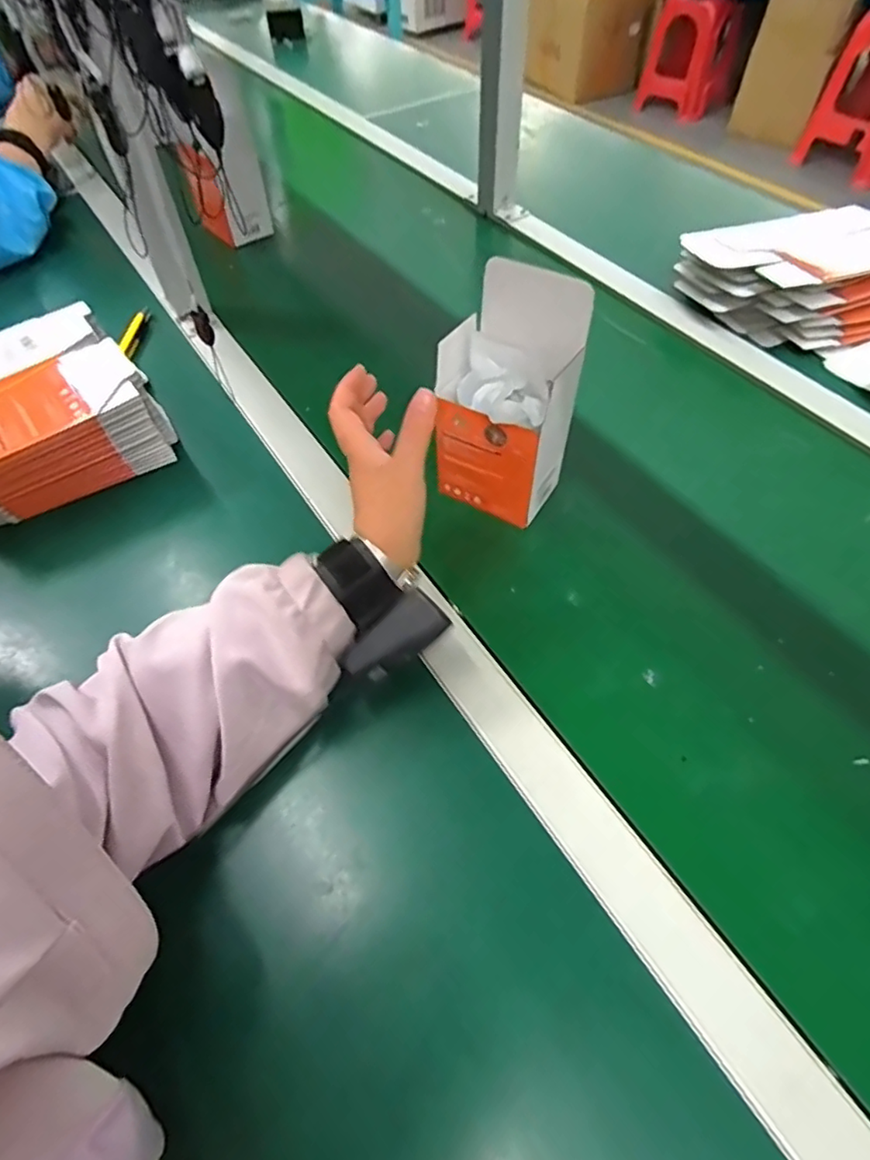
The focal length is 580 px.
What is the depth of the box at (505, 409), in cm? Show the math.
Edge pixels: (529, 264), (479, 510)
Actual size ≈ 19.4 cm
Apparent size = √((529 - 479)² + (510 - 264)²) = 251 px
Depth = focal length · actual size / apparent size = 580 · 19.4 / 251 = 44.8 cm
